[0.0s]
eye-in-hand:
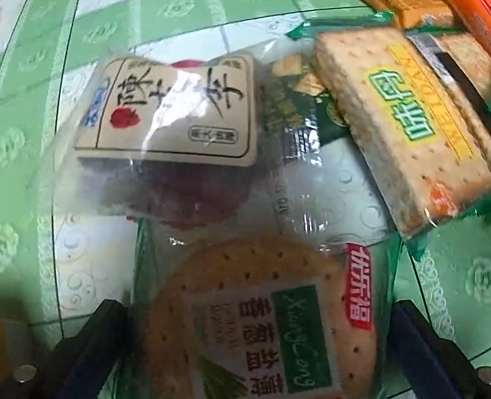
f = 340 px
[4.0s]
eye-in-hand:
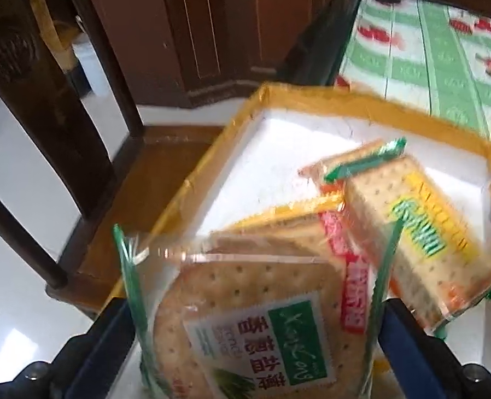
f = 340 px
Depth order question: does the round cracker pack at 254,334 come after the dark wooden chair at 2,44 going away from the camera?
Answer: No.
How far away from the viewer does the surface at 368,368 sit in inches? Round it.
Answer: 4
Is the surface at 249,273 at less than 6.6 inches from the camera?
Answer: Yes.
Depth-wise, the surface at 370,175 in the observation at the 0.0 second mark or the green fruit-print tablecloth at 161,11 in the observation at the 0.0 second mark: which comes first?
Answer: surface at 370,175 in the observation at the 0.0 second mark
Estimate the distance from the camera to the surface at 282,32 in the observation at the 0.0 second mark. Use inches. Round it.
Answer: 6
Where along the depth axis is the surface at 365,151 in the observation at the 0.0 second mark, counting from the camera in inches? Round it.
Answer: 5
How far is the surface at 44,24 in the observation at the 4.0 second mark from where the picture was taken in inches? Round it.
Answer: 56
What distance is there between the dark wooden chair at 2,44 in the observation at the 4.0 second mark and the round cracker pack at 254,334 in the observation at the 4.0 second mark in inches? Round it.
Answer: 19
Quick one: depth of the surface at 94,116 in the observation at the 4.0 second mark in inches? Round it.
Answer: 64
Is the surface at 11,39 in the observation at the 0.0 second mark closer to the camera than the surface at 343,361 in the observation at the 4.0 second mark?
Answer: No.
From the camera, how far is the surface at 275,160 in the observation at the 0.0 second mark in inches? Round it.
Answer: 5
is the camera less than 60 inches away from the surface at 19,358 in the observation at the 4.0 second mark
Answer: Yes.
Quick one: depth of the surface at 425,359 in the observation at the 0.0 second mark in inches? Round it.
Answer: 3
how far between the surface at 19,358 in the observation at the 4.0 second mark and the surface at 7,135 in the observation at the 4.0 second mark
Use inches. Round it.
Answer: 56
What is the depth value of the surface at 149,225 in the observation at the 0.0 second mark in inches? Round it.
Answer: 5
